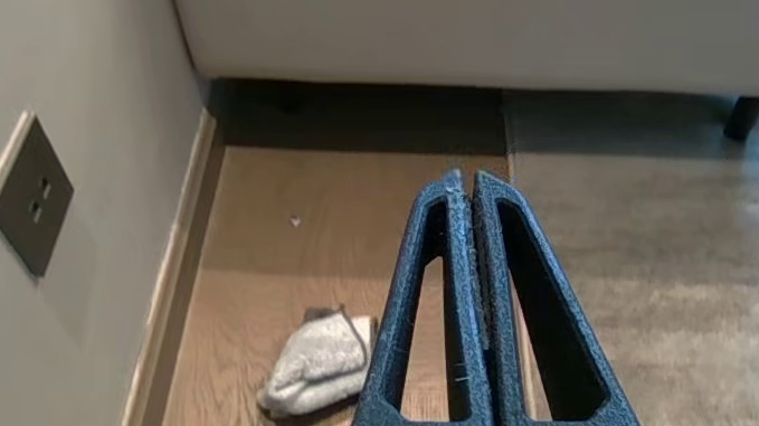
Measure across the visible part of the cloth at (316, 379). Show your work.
True span ≈ 11.9 cm
Endpoints: (298, 416), (348, 316)
Apparent span = sqrt((348 - 298)^2 + (416 - 316)^2) = 112 px
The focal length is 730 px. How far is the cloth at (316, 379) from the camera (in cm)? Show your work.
Depth = focal length * true span / apparent span = 730 * 11.9 / 112 = 77.6 cm
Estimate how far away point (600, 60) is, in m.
0.87
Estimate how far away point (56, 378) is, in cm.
56.8
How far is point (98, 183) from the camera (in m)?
0.63
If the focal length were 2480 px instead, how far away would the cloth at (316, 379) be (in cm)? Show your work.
Depth = focal length * true span / apparent span = 2480 * 11.9 / 112 = 263.5 cm
